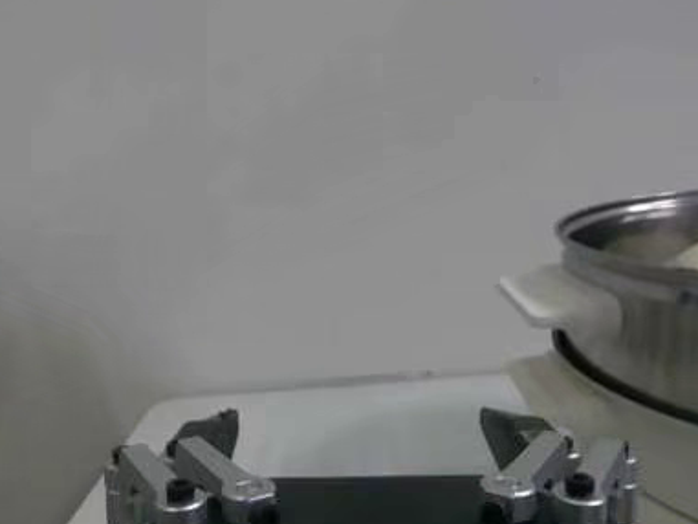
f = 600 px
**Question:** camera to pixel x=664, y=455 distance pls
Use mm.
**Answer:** 291 millimetres

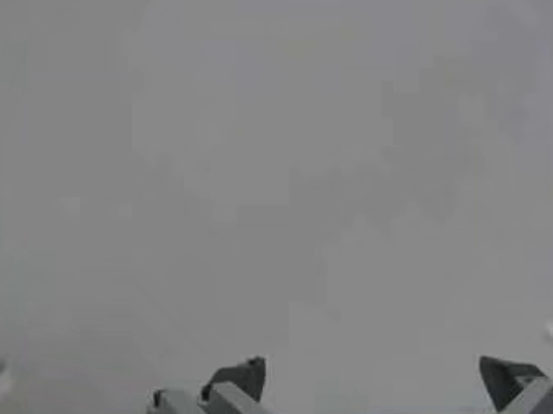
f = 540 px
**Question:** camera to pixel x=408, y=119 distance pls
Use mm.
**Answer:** 574 millimetres

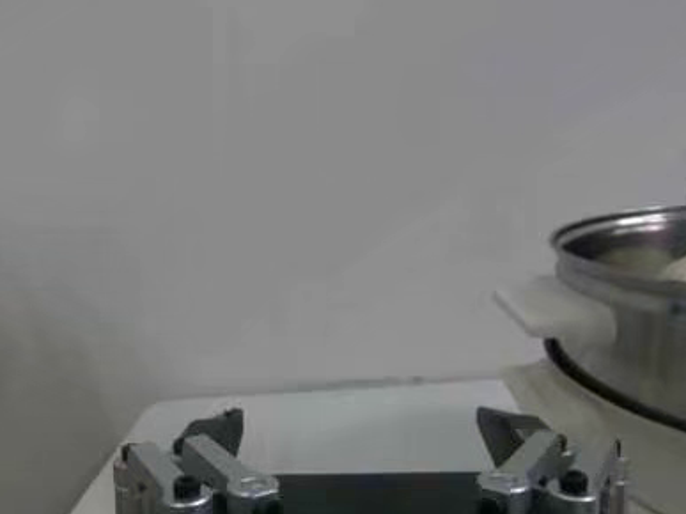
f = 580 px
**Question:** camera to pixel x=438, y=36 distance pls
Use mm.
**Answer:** 623 millimetres

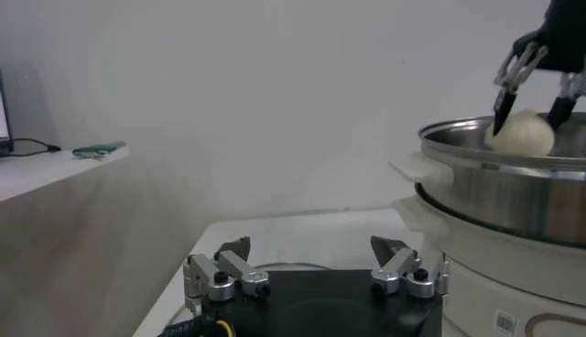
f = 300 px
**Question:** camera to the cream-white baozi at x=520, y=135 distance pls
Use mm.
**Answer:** 380 millimetres

